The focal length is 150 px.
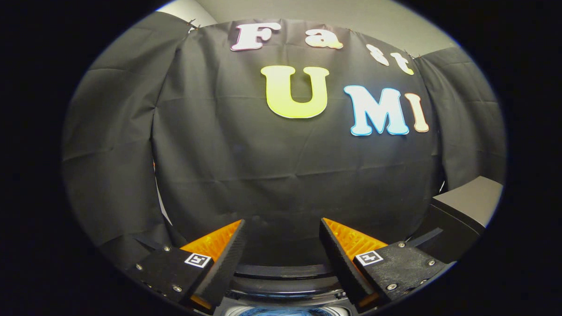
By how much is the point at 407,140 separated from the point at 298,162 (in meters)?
0.631

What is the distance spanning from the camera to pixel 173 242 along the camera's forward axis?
432mm

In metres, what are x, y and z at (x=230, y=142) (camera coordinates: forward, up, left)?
(0.573, 0.069, 0.197)

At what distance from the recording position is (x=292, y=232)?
2.067ft

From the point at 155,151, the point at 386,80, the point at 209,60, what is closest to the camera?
the point at 155,151

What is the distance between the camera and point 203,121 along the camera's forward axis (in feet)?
1.748

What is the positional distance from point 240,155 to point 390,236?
1.037 metres

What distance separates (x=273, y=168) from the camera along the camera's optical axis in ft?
1.989

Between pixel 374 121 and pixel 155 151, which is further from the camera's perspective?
pixel 374 121

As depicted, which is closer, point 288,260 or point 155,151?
point 155,151

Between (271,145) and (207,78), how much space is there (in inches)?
18.03

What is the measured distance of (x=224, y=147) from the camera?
22.34 inches

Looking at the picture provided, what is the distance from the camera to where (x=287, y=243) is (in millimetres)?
633

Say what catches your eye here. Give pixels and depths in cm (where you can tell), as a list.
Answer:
- washing machine [235,313]
- dark curved lid [281,271]
- clothes [281,315]
- black cloth wall [281,173]: 61.3 cm

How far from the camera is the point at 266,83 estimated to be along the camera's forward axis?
60.5cm

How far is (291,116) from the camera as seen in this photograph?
620mm

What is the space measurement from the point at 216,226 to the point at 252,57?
0.910 m

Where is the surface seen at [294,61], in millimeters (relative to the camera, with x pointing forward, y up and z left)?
(614, 553, -60)
